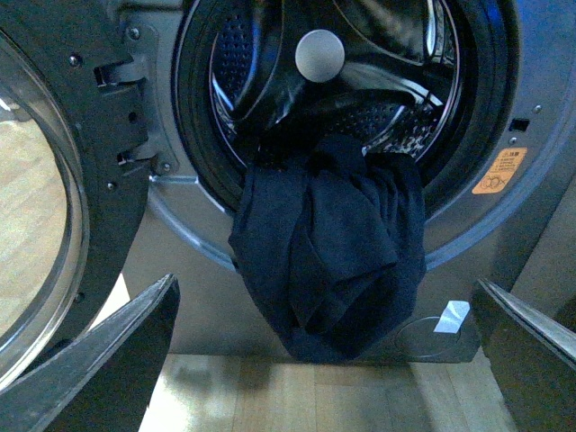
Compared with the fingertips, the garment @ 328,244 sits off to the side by 4 cm to the right.
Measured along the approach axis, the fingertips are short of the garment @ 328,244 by 27 cm.
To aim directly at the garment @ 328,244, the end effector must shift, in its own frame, down.
